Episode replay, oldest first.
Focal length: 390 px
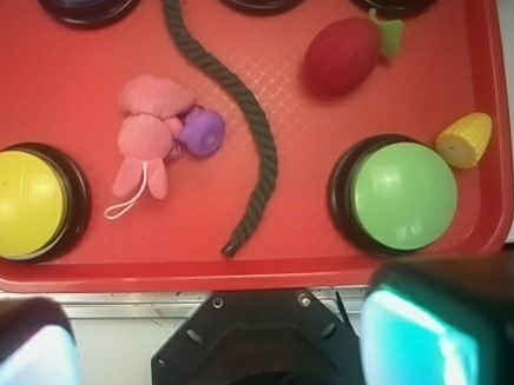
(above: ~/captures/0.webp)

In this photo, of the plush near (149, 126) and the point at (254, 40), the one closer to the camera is the plush near (149, 126).
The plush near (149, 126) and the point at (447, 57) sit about 23.4 cm from each other.
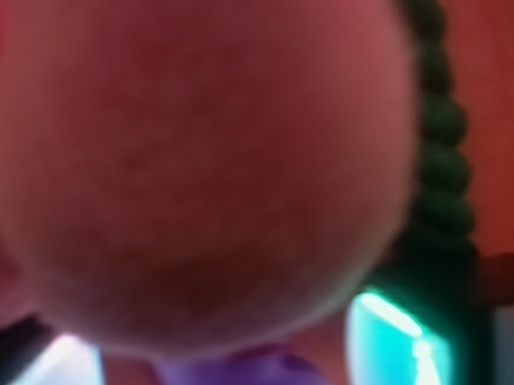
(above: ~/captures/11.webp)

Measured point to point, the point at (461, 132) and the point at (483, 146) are 0.7 cm apart.
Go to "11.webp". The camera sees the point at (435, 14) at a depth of 6.7 cm.
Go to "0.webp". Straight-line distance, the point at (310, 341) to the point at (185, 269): 9.9 cm.
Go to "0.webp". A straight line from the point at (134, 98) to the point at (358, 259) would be 19.4 cm long.
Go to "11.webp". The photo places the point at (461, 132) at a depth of 7.5 cm.
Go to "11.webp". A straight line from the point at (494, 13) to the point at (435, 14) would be 1.5 cm long.
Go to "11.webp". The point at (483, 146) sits 7.9 cm from the camera.
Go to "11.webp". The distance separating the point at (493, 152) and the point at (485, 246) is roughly 2.0 cm.
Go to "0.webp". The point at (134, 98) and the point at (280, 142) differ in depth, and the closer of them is the point at (134, 98).
